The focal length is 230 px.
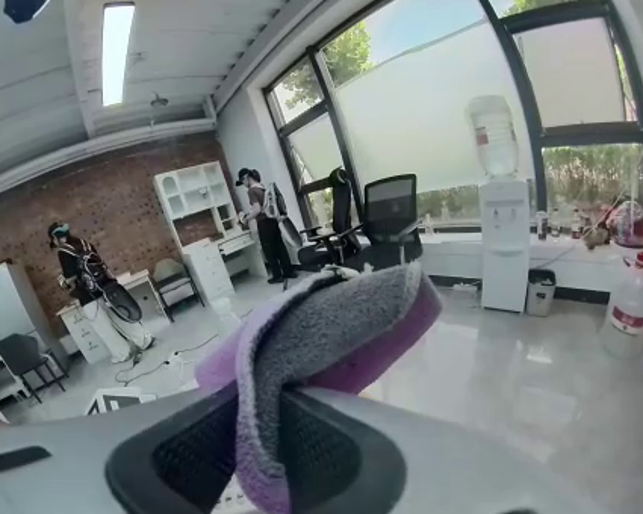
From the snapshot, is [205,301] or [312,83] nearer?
[312,83]

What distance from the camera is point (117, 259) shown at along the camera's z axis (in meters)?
2.38

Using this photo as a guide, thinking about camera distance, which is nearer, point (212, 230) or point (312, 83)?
point (312, 83)

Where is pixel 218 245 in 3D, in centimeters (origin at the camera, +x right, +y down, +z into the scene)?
(-143.1, -17.6, 298.0)

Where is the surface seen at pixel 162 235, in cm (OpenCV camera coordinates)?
(-235.5, -37.0, 287.8)

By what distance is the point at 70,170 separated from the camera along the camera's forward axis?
1831 millimetres

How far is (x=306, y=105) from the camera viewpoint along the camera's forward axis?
2.63 m

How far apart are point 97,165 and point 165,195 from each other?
1161 millimetres

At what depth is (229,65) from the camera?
7.653 feet

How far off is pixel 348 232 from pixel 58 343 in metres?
3.86

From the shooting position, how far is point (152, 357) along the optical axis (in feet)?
5.90

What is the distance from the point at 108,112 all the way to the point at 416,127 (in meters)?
3.61

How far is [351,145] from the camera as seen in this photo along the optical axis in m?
2.49

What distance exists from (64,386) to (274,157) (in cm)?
394.4

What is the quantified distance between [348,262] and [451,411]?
1.22 m

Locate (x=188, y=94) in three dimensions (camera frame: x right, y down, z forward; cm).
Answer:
(-175.3, -241.4, 253.4)

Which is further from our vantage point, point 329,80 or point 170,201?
point 170,201

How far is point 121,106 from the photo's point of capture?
1933mm

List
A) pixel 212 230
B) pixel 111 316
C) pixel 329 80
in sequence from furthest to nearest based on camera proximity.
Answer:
pixel 212 230 > pixel 329 80 > pixel 111 316

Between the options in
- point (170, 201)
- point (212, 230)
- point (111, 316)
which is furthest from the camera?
point (212, 230)

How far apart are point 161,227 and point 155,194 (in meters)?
0.53

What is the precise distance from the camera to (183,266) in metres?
2.98

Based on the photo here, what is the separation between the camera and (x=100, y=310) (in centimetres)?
161.5
